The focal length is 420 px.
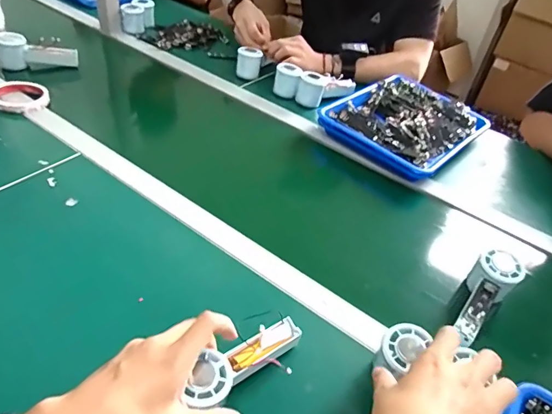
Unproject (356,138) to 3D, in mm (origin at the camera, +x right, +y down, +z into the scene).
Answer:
(153, -129, 796)

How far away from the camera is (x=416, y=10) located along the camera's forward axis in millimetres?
1097

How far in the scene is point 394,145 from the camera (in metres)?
0.782

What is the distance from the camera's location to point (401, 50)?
1.085m

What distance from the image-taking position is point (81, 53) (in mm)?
1265

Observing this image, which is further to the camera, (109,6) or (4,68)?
(109,6)

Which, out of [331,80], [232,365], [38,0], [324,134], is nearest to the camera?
[232,365]

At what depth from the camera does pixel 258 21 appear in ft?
3.227

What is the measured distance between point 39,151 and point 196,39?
580mm

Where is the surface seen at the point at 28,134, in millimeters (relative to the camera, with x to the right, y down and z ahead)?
(-426, -125, 739)

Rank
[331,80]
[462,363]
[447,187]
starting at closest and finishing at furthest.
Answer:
[462,363] < [447,187] < [331,80]

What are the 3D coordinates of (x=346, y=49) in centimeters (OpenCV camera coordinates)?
(16.7, -37.3, 100.1)

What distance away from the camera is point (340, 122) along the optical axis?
32.13 inches

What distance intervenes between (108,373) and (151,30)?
103.4cm

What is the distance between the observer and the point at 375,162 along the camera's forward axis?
0.788 metres

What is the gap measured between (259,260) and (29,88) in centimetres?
60.6

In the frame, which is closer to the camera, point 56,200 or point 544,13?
point 56,200

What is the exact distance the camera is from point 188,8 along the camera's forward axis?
1.430 m

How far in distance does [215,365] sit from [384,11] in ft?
3.526

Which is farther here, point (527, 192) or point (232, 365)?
point (527, 192)

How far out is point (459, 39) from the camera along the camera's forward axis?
2.454m

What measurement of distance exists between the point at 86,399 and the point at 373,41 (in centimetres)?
113.8
